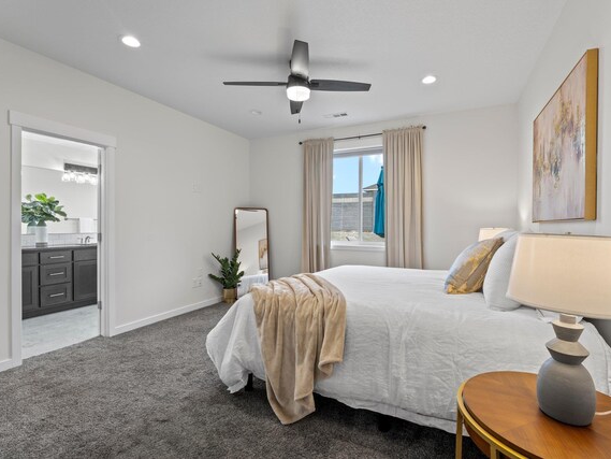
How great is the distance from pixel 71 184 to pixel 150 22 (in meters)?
4.07

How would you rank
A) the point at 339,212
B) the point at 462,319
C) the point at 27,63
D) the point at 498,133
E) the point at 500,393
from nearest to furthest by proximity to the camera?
the point at 500,393, the point at 462,319, the point at 27,63, the point at 498,133, the point at 339,212

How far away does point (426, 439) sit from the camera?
1.64 m

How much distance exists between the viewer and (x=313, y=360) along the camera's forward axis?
1.77 m

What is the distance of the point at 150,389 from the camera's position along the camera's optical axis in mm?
2183

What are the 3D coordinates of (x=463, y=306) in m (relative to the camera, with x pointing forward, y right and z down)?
(1.72, 0.93, 0.45)

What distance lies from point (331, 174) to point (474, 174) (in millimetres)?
1924

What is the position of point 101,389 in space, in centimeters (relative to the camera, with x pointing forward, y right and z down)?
(220, -148, 116)

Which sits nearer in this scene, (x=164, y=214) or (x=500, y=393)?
(x=500, y=393)

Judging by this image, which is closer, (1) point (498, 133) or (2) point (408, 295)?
(2) point (408, 295)

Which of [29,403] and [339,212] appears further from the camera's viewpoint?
[339,212]

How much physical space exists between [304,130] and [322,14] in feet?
8.75

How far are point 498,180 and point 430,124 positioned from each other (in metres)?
1.12

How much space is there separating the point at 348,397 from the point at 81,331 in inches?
131

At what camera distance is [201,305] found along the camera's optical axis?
171 inches

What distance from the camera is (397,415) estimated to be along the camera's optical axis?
166 cm

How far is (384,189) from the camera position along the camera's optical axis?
4130 mm

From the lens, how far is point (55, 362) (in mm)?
2639

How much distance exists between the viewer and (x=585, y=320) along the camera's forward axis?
1.50 metres

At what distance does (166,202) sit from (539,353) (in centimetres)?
393

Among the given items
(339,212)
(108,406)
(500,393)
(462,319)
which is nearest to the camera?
(500,393)

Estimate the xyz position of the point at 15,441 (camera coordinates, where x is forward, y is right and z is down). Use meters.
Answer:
(1.68, -1.60, 1.17)

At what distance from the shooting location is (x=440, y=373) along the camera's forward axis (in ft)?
5.07
